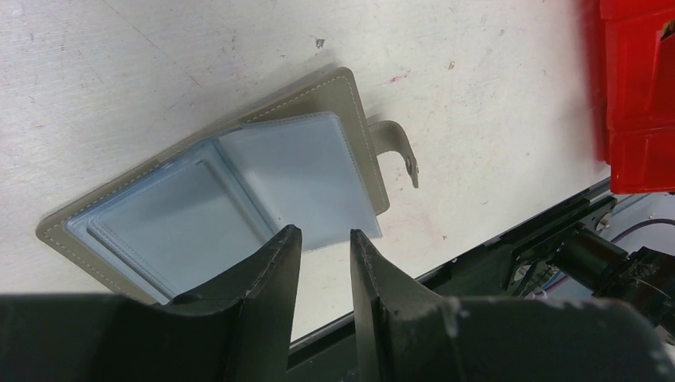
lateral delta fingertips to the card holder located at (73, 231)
Left by 11.3cm
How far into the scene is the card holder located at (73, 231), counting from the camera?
15.3cm
